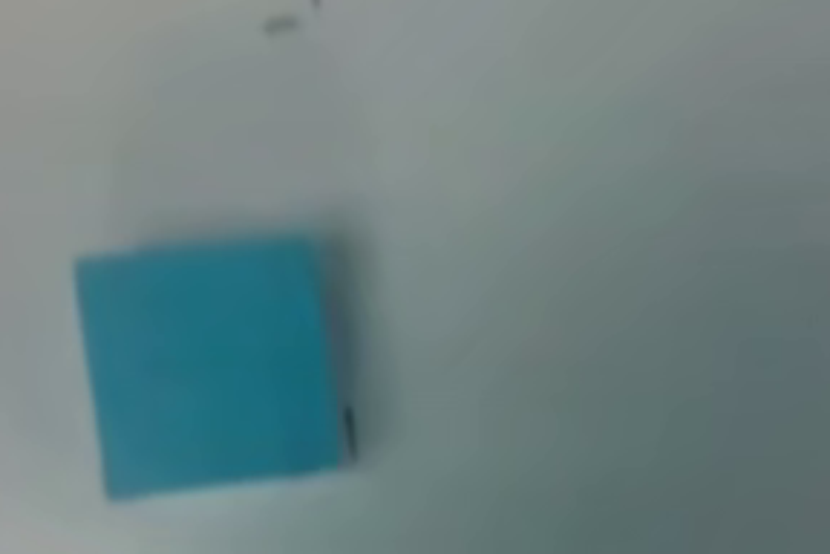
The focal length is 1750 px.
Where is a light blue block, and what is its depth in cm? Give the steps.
Location: (206, 339)
Edges: (92, 380), (328, 346)
Apparent size = sqrt((328 - 92)**2 + (380 - 346)**2) = 238 px
True size ~ 4.1 cm
Distance from the camera = focal length * true size / apparent size = 1750 * 4.1 / 238 = 30.1 cm
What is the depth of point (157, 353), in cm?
30.4
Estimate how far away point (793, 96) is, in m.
0.361
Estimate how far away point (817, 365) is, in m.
0.359
